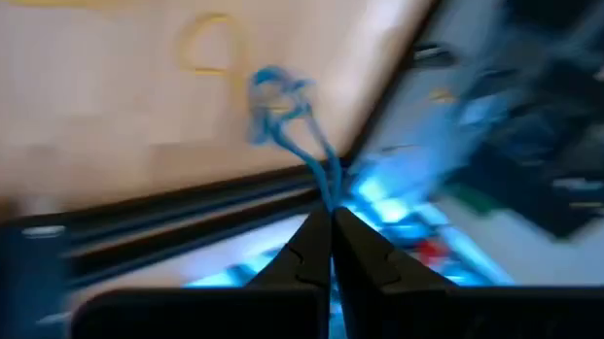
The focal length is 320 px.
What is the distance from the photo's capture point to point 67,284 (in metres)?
0.23

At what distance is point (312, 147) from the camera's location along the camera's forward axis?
36.5cm

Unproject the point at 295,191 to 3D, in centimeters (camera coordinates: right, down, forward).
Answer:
(-0.8, 2.7, 37.9)

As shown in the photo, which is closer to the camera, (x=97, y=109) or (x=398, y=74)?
(x=97, y=109)

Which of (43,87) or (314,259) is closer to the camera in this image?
(314,259)

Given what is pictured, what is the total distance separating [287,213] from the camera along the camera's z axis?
1.292 feet

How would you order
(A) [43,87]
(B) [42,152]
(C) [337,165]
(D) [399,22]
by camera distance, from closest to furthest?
(A) [43,87] → (B) [42,152] → (D) [399,22] → (C) [337,165]

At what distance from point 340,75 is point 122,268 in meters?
0.26

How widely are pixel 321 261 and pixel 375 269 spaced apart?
11 mm

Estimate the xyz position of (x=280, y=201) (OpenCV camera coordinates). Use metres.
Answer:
(-0.025, 0.038, 0.378)

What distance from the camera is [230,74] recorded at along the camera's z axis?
8.93 inches

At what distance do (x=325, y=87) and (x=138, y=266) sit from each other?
0.766 feet

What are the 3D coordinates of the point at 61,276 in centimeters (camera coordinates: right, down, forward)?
(-16.7, 7.4, 21.9)

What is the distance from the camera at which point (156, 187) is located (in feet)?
0.84

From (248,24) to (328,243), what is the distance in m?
0.18

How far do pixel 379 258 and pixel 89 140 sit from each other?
198mm

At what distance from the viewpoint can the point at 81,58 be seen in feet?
0.53

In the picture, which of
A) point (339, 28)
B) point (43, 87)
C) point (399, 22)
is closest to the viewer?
point (43, 87)

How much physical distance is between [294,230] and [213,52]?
308 mm

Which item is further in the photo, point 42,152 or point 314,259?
point 42,152

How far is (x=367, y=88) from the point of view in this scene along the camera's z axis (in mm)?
353

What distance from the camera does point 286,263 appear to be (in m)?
0.07

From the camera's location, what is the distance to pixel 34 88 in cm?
15.8
